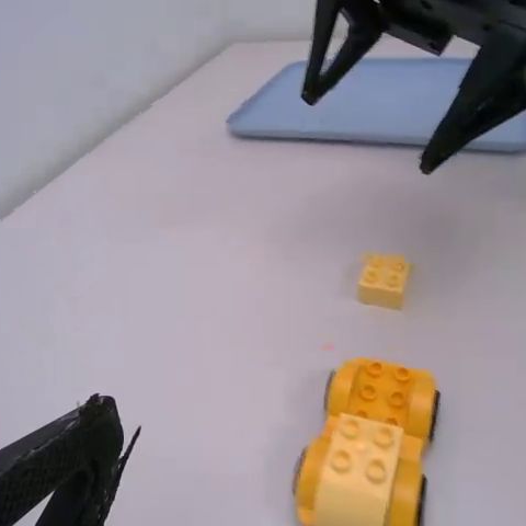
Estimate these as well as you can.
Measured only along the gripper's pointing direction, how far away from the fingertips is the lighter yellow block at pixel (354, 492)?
The lighter yellow block at pixel (354, 492) is 52mm ahead.

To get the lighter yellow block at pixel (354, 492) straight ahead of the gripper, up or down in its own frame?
In the end effector's frame, the vertical direction toward the lighter yellow block at pixel (354, 492) is down.

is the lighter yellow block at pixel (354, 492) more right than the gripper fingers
Yes.

